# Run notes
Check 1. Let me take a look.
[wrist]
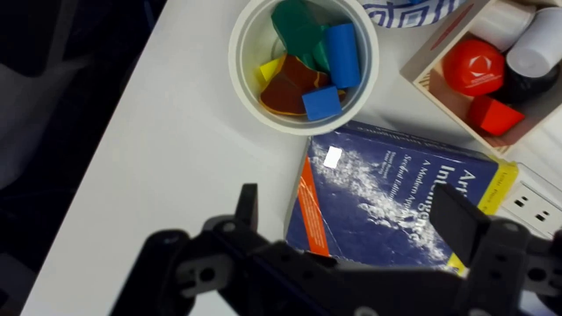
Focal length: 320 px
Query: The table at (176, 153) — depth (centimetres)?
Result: From the lens, the table at (176, 153) is about 45.0 centimeters away.
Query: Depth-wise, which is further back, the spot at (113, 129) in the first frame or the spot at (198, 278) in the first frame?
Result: In terms of distance to the camera, between the spot at (113, 129) in the first frame and the spot at (198, 278) in the first frame the larger belongs to the spot at (113, 129) in the first frame.
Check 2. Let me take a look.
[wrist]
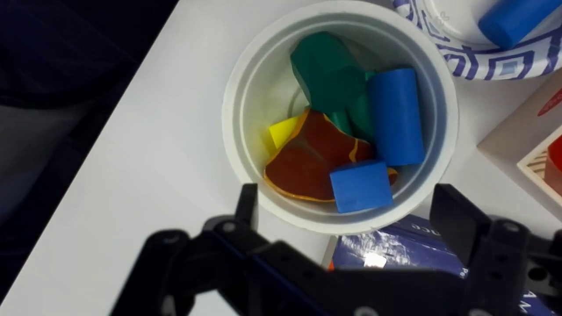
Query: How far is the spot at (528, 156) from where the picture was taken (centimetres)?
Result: The camera sees the spot at (528, 156) at a depth of 20.1 centimeters.
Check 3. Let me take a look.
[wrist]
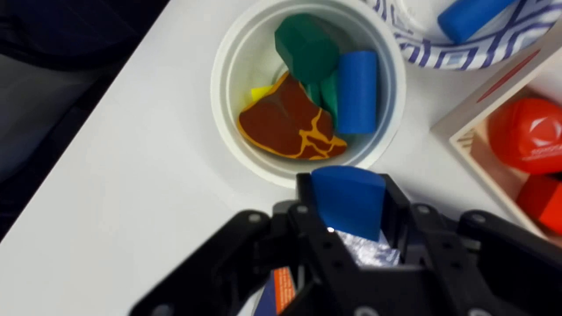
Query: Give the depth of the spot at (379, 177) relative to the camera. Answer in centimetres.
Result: The range from the camera to the spot at (379, 177) is 16.1 centimeters.
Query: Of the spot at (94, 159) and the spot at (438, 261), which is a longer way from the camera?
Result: Of the spot at (94, 159) and the spot at (438, 261), the one with the larger depth is the spot at (94, 159).
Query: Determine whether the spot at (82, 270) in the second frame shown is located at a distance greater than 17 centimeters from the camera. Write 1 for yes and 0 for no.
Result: 1
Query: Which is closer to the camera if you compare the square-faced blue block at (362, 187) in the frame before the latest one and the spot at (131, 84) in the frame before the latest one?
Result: Between the square-faced blue block at (362, 187) in the frame before the latest one and the spot at (131, 84) in the frame before the latest one, the one that comes first in depth is the square-faced blue block at (362, 187) in the frame before the latest one.
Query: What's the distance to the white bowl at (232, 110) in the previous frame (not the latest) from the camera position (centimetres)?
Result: The white bowl at (232, 110) in the previous frame (not the latest) appears at a camera distance of 22.1 centimeters.
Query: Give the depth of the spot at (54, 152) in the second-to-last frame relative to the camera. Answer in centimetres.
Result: The z-distance from the camera to the spot at (54, 152) in the second-to-last frame is 62.6 centimeters.
